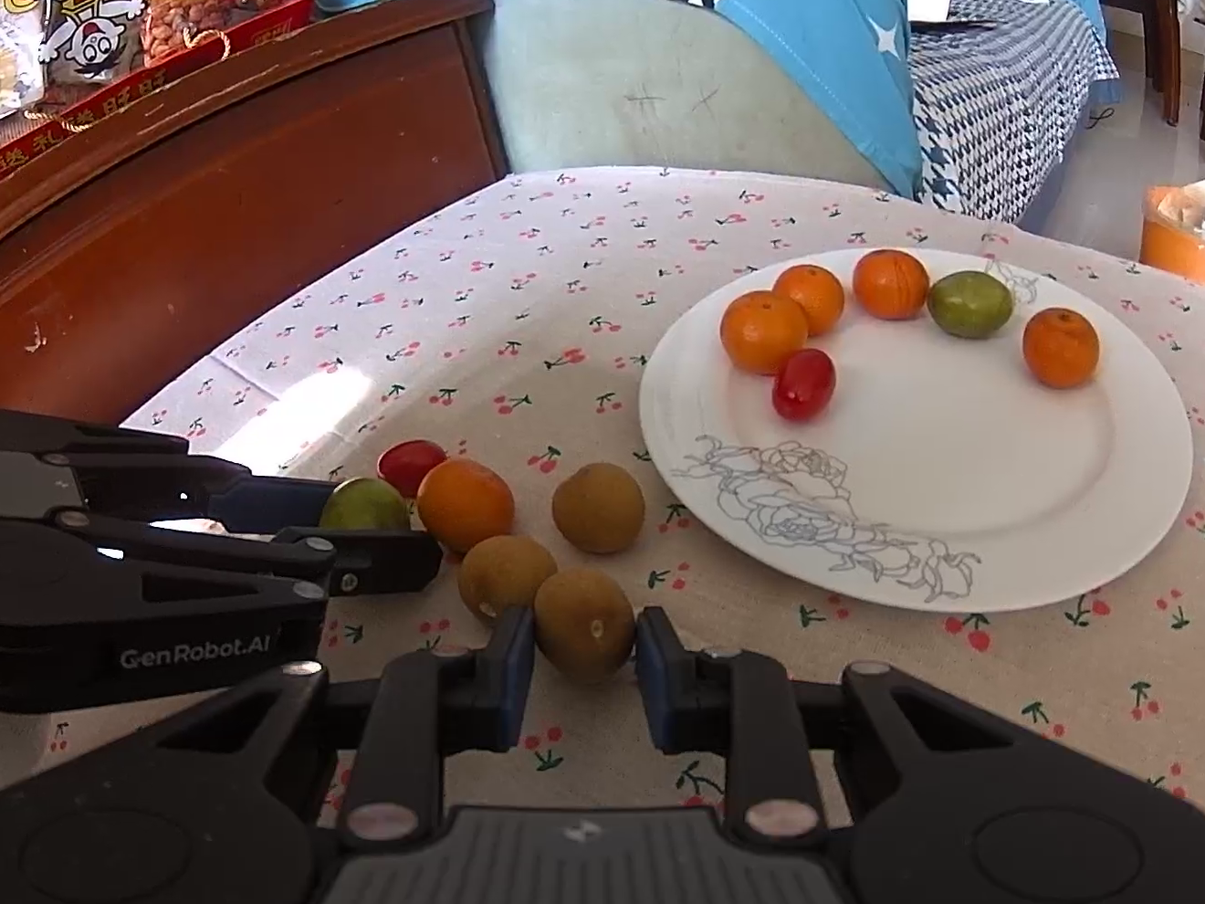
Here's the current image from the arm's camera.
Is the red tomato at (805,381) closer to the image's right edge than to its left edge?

yes

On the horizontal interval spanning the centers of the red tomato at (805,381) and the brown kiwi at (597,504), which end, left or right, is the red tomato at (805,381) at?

right

